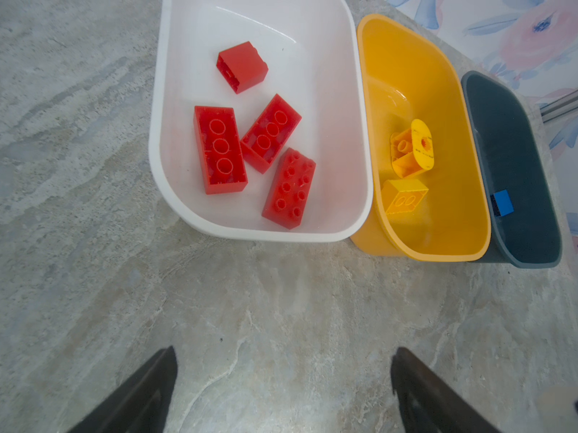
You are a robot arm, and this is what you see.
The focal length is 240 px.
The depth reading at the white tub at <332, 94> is 254mm.
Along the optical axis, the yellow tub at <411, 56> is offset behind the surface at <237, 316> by 112mm.
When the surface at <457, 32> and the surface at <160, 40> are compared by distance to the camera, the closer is the surface at <160, 40>.
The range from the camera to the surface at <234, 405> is 181mm.
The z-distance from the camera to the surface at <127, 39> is 208mm.
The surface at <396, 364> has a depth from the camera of 89mm.
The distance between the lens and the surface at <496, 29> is 476mm.
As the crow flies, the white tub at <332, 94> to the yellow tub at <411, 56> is 136mm.
